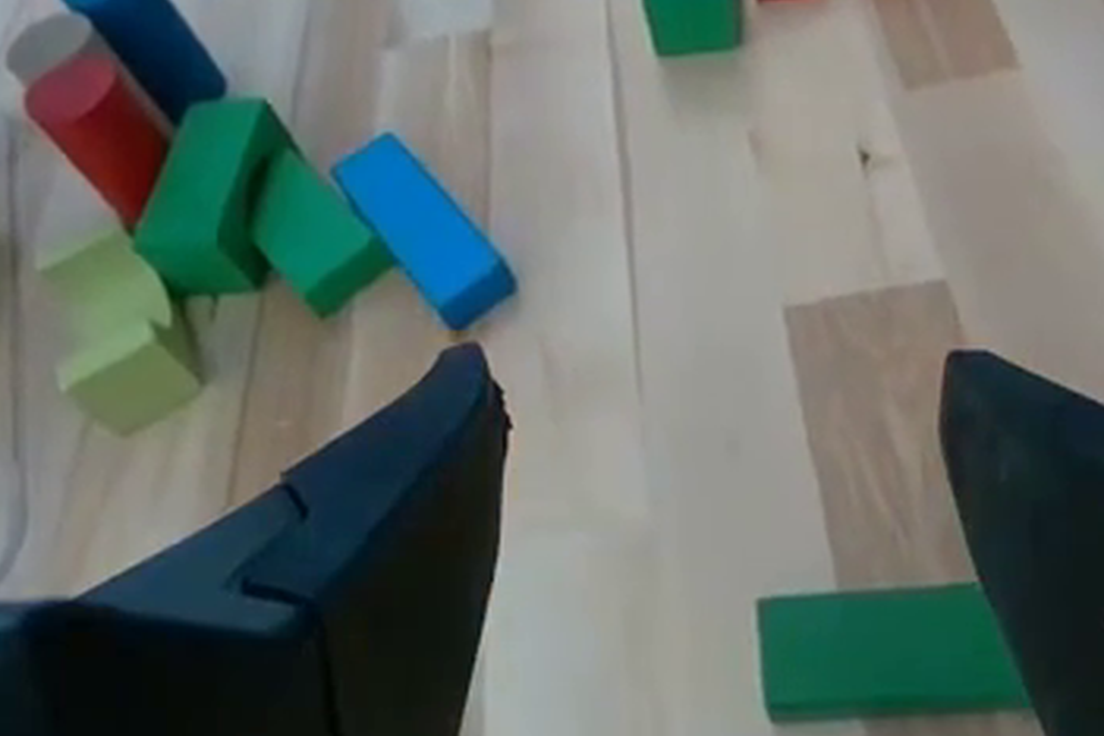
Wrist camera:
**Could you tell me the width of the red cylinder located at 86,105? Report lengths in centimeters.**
2.9

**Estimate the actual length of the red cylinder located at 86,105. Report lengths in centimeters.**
4.6

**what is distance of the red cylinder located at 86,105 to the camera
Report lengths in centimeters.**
31.4

